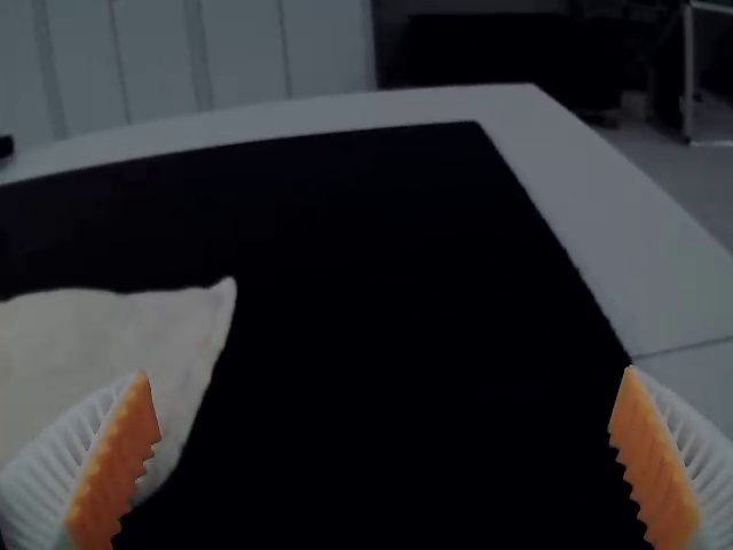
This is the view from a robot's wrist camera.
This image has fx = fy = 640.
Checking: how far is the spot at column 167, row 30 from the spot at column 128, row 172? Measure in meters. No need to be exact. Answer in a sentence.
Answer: In the real scene, the spot at column 167, row 30 and the spot at column 128, row 172 are separated by 2.76 meters, point to point.
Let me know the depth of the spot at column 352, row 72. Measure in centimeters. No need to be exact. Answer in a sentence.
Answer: The camera sees the spot at column 352, row 72 at a depth of 335 centimeters.
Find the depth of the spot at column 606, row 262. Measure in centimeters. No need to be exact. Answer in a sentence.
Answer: From the lens, the spot at column 606, row 262 is about 53 centimeters away.
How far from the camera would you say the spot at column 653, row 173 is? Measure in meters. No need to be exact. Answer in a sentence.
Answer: Along the camera's viewing axis, the spot at column 653, row 173 is 2.61 meters out.
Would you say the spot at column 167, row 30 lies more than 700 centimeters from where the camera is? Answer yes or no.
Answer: no
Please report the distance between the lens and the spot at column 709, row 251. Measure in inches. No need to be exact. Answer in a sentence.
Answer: Relative to the camera, the spot at column 709, row 251 sits at a depth of 21 inches.
